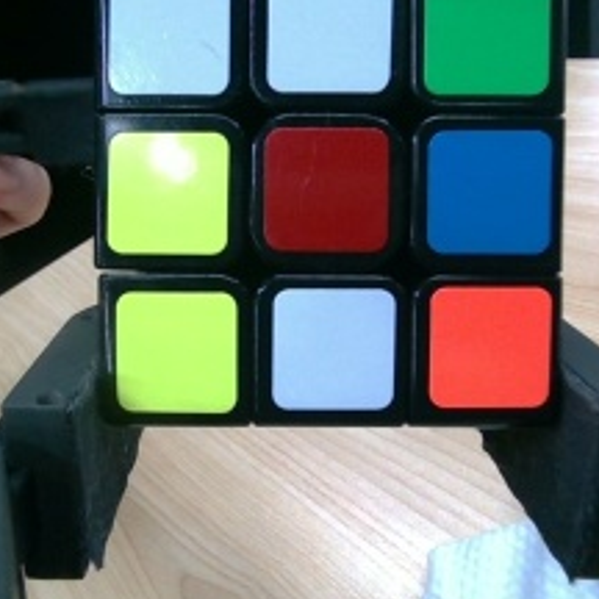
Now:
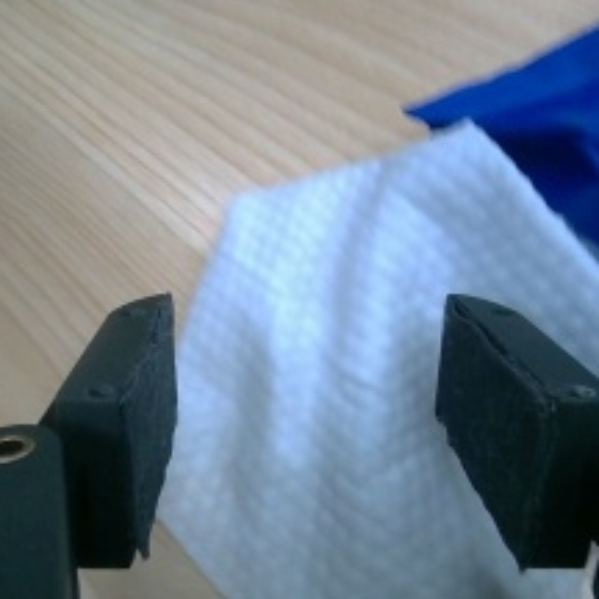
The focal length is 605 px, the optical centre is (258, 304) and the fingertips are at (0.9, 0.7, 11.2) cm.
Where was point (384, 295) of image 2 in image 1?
out of view
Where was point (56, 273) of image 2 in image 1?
out of view
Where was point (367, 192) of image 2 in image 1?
[532, 546]
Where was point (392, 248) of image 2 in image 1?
[561, 596]
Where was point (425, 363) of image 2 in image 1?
out of view
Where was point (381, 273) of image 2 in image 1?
out of view
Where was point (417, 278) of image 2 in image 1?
out of view
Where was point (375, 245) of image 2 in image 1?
[548, 593]
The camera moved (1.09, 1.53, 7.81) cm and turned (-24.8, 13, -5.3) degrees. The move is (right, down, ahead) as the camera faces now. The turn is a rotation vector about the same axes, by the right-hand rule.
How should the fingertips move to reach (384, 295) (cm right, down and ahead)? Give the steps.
Same point in image 1: out of view, so can't triangulate
Depth ≈ 11.9 cm
Right of the camera = (x − centre x) × depth ÷ focal length = (384 − 258) × 11.9 ÷ 605 = 2.5 cm
Down from the camera = (y − centre y) × depth ÷ focal length = (295 − 304) × 11.9 ÷ 605 = -0.2 cm
Offset = (right, down, depth) − fingertips = (2.5, -0.2, 11.9) − (0.9, 0.7, 11.2) = (1.6, -0.9, 0.7) cm
Between the fingers? maybe
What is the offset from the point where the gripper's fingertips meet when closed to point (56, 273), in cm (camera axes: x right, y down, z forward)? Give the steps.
Same point in image 1: out of view, so can't triangulate
Depth ≈ 14.3 cm
Right of the camera = (x − centre x) × depth ÷ focal length = (56 − 258) × 14.3 ÷ 605 = -4.8 cm
Down from the camera = (y − centre y) × depth ÷ focal length = (273 − 304) × 14.3 ÷ 605 = -0.7 cm
Offset = (right, down, depth) − fingertips = (-4.8, -0.7, 14.3) − (0.9, 0.7, 11.2) = (-5.7, -1.4, 3.1) cm
Between the fingers? no
